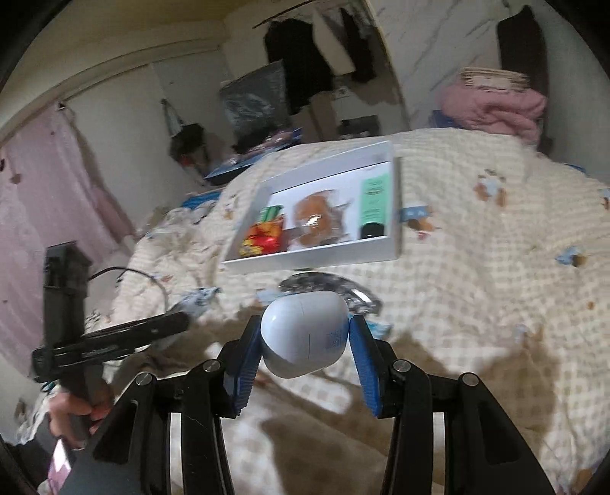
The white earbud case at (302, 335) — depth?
0.102 m.
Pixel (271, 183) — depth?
0.446 m.
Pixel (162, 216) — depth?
1.431 m.
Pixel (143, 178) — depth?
1.290 m.
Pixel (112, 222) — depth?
1.102 m.
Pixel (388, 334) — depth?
0.202 m.
